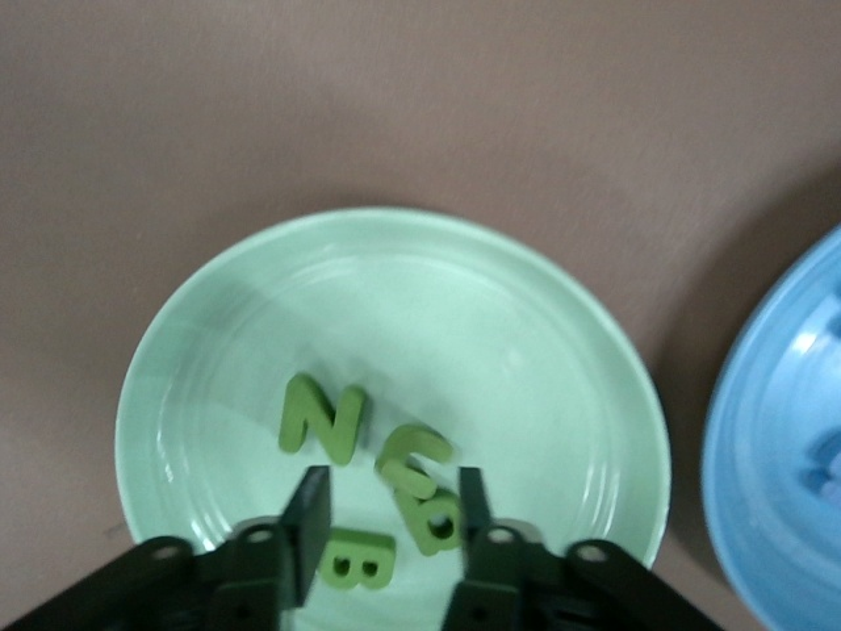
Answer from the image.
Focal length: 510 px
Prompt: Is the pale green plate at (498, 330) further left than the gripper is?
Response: nope

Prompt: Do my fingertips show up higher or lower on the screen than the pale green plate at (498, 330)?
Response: lower

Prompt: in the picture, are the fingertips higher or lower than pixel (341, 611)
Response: higher

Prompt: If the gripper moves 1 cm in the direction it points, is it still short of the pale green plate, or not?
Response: yep

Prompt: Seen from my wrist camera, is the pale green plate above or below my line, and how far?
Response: up by 5.7 cm

